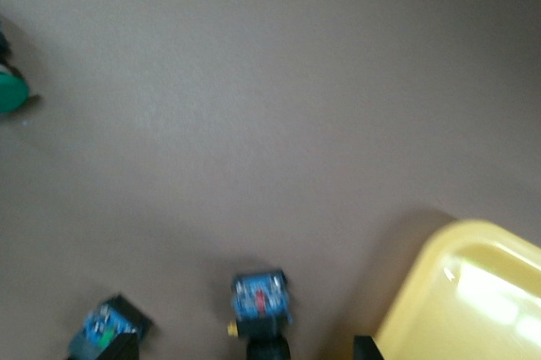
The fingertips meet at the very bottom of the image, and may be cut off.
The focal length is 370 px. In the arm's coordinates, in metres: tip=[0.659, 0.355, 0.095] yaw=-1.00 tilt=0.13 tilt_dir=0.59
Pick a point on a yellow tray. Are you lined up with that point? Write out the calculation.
Yellow tray: at (477, 326)
Going straight down, the gripper lands at: (255, 308)
Offset right in the picture ≈ 0.155 m
Offset up in the picture ≈ -0.023 m
Picture right, in the arm's axes = (cos(yaw), sin(yaw)) = (cos(-1.00), sin(-1.00)) = (0.540, -0.841)
Picture up, in the arm's axes = (-sin(yaw), cos(yaw)) = (0.841, 0.540)
Move = offset right · picture right + offset up · picture up = 0.155 · (0.540, -0.841) + (-0.023) · (0.841, 0.540) = (0.064, -0.143) m
New position = tip + move = (0.659, 0.355) + (0.064, -0.143) = (0.723, 0.212) m
Length of the move = √(0.064² + (-0.143)²) = 0.157 m
Lined up (within 0.02 m)? 0.157 ≥ 0.02, so no
